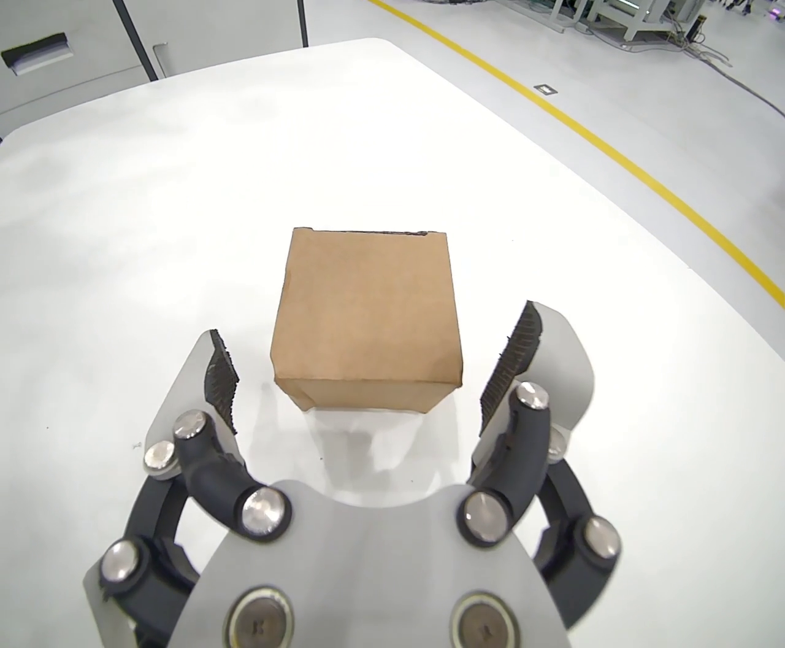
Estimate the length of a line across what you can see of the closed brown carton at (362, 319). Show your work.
True size ~ 8.0 cm
Endpoints: (276, 318), (458, 322)
Size in pixels = sqrt((458 - 276)**2 + (322 - 318)**2) = 182 px
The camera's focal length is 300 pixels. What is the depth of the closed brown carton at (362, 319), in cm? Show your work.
Distance = focal length * true size / size in pixels = 300 * 8.0 / 182 = 13.2 cm
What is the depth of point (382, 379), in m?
0.119
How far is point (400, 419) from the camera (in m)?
0.190
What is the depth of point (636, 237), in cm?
28.2
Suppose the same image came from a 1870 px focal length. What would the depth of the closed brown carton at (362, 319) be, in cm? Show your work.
Distance = focal length * true size / size in pixels = 1870 * 8.0 / 182 = 82.2 cm
